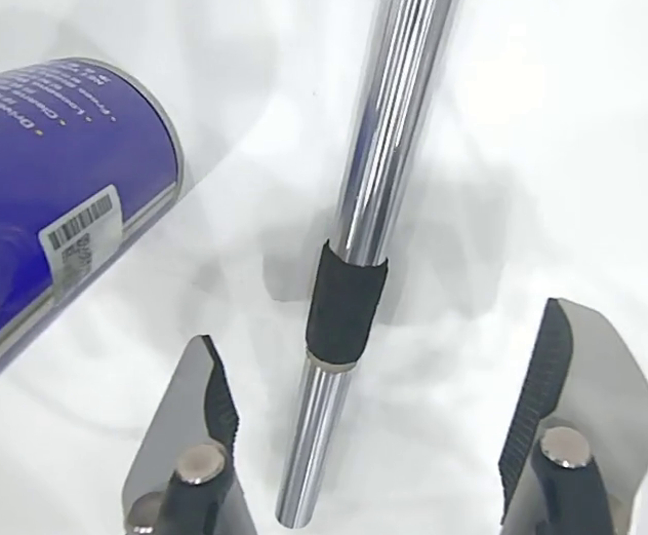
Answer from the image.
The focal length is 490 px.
Give me the direct distance from the point at [374, 414] to the point at [260, 354]. (in mm)
46
Give me the direct distance from the point at [14, 490] to the point at [609, 117]. (in mm)
275
Give me the direct distance from the point at [570, 174] to the point at [295, 116]. (in mm)
71
How far into the scene is the point at [374, 414], counting from the camera? (in mm)
178
How far away from the viewer does the point at [14, 490] sit? (in mm)
233
Is the point at [260, 354] at a shallower depth than the point at [570, 174]? Answer yes or no.
no
Depth estimate for the point at [594, 138], please. (in mm)
117
From the camera, how far is the point at [295, 116]? (in mm)
128
